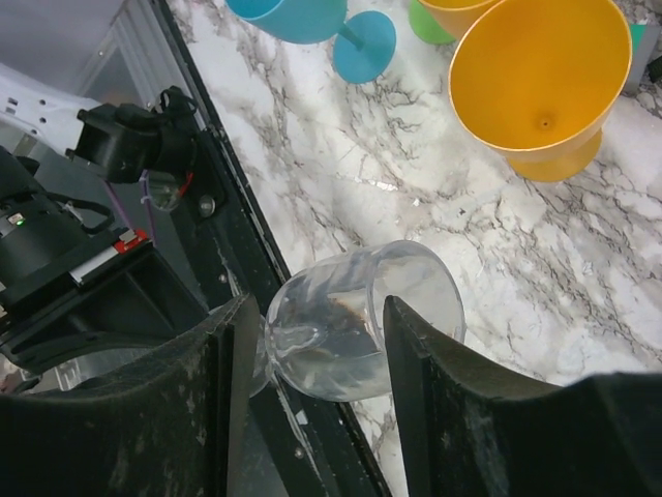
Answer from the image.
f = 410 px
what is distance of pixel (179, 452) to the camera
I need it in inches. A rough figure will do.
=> It's roughly 3 inches from the lens.
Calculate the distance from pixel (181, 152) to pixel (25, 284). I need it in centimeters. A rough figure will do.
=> roughly 34 centimeters
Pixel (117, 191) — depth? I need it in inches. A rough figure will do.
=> It's 26 inches away.
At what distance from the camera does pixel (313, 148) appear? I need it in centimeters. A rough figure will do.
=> Looks like 47 centimeters.
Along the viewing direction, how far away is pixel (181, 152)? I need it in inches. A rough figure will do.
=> Approximately 21 inches.
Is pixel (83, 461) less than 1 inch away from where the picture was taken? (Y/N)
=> N
